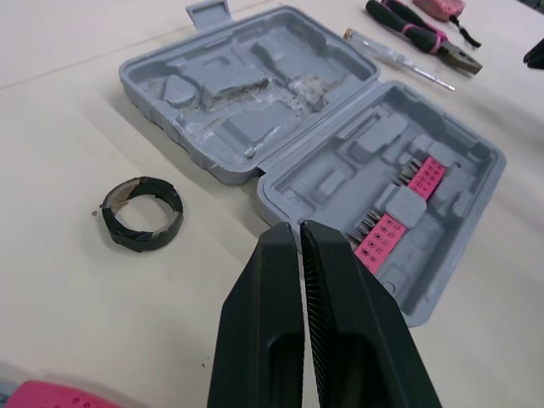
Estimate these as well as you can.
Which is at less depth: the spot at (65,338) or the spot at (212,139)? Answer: The spot at (65,338)
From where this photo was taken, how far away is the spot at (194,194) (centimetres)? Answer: Roughly 21.0cm
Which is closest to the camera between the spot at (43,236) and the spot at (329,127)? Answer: The spot at (43,236)
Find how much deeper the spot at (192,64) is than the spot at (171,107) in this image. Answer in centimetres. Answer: Roughly 3.8cm
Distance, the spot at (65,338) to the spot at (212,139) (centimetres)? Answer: Roughly 14.0cm
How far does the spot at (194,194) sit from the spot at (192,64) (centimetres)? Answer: Roughly 11.6cm
